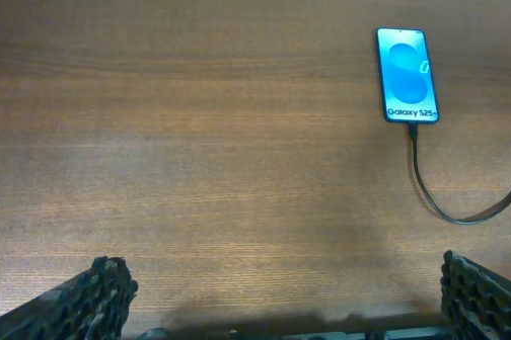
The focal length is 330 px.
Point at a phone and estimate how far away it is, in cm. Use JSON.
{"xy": [405, 66], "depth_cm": 47.7}
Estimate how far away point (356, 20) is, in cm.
50.8
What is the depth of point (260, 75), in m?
0.46
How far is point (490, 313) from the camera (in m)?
0.08
